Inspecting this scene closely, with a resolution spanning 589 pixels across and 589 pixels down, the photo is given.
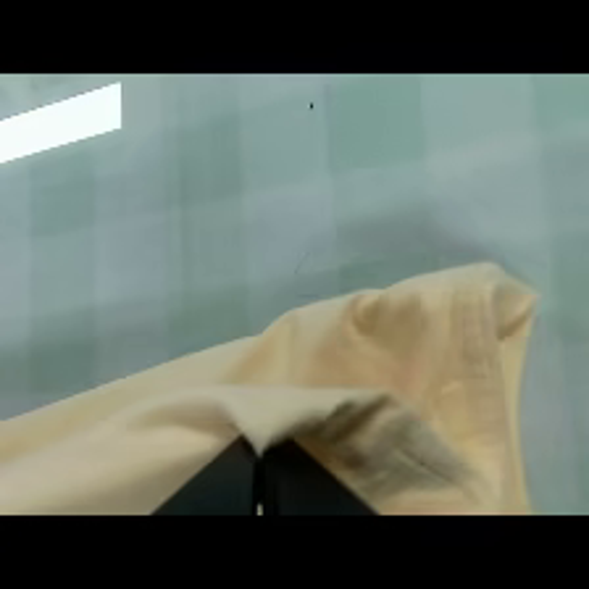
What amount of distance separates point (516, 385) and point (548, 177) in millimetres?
77

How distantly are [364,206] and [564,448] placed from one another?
0.116 metres

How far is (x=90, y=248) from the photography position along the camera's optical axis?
0.976 feet

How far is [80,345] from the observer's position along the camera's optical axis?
0.953 ft

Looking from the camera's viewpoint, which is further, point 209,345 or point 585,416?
point 209,345

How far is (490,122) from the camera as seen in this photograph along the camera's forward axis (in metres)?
0.232

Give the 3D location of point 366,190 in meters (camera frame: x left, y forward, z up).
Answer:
(-0.046, 0.247, 0.056)

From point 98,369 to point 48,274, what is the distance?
0.196ft

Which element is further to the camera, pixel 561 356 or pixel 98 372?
pixel 98 372

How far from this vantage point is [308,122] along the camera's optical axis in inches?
10.29

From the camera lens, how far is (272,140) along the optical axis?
26.7 centimetres

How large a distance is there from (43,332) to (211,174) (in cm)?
11.5

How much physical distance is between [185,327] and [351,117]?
0.377 ft

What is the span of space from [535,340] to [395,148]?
0.093 metres

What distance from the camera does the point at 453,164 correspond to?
0.235 m

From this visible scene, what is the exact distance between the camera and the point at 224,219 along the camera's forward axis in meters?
0.270

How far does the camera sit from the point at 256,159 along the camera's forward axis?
10.58 inches

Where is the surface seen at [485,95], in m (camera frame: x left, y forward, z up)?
(-0.089, 0.234, 0.090)

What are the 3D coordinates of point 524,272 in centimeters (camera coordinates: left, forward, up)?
(-9.8, 22.0, 2.0)

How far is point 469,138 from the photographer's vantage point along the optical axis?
0.234 meters
